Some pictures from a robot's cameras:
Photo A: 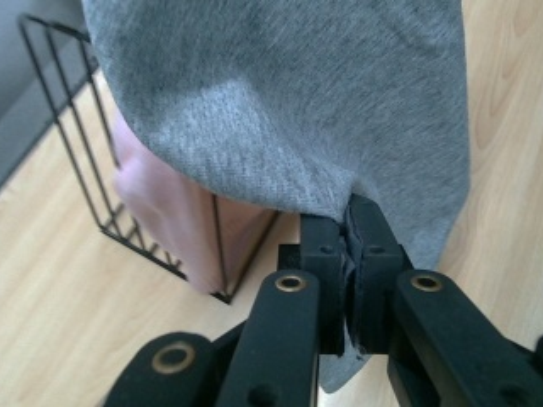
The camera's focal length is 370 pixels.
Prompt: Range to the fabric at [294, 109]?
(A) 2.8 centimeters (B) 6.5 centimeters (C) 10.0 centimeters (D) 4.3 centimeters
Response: C

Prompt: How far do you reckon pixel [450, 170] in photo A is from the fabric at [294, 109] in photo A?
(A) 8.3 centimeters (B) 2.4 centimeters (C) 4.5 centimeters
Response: A

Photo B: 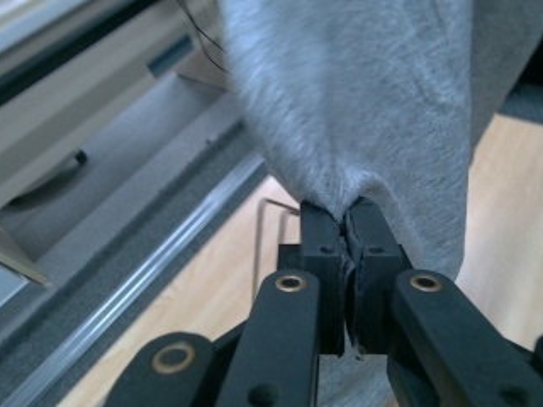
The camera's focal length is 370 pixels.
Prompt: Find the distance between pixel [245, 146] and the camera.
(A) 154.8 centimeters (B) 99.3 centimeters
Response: A

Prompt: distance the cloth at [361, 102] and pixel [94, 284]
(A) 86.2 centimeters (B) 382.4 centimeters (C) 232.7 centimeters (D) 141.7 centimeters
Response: D

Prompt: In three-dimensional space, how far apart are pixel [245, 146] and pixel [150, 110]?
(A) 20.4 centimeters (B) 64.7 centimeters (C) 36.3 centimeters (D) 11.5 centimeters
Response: B

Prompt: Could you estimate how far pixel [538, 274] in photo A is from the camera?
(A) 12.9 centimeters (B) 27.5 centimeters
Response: B

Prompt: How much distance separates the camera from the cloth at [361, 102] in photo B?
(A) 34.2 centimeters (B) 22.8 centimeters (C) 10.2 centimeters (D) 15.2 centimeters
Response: C

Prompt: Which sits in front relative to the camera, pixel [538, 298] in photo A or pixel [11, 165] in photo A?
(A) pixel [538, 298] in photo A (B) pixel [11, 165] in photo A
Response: A

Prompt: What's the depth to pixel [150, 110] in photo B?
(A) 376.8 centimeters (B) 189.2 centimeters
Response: B

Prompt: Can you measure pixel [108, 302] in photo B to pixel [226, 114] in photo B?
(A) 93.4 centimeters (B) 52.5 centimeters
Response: A

